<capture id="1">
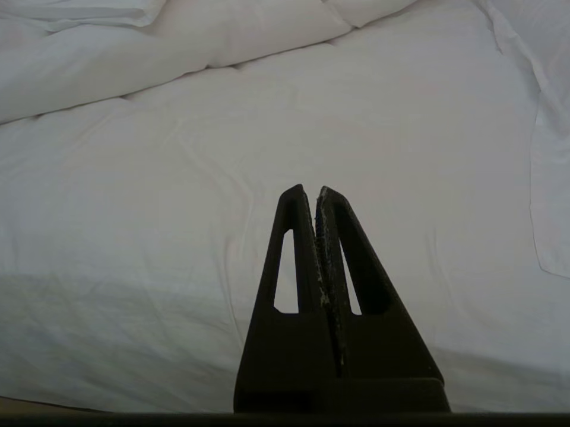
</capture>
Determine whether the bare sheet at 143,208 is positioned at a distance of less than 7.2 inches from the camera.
no
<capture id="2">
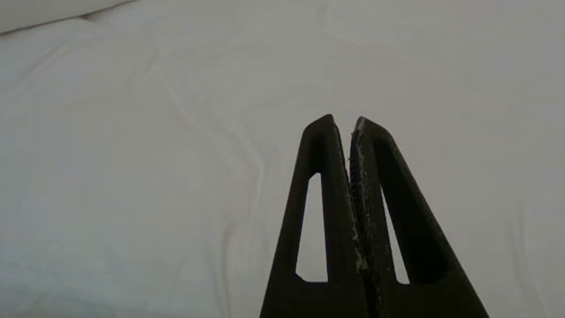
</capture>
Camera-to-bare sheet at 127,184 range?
14.6 inches
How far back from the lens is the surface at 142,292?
12.8 inches
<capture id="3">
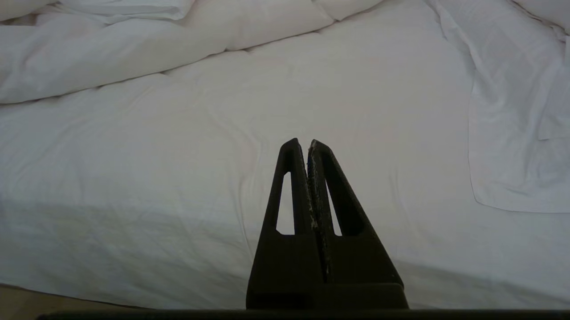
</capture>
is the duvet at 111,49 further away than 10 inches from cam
yes
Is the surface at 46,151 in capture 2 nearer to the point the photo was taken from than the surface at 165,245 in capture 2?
no
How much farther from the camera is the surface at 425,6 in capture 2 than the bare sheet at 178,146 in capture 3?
5.1 inches
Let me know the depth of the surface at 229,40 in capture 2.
19.9 inches
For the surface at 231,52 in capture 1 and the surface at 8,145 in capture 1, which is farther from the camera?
the surface at 231,52 in capture 1
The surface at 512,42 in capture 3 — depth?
19.1 inches
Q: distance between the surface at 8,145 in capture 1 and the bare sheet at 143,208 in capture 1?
8.9 inches
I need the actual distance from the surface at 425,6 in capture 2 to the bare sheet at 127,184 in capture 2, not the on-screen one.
14.5 inches
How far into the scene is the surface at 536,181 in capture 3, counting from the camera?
13.2 inches
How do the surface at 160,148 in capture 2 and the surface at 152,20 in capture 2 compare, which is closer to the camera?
the surface at 160,148 in capture 2
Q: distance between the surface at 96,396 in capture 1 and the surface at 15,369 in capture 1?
3.9 inches
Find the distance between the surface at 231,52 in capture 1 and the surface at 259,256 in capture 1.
15.7 inches
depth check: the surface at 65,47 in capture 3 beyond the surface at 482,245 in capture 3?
yes
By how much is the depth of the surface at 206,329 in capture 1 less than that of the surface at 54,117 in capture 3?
4.5 inches
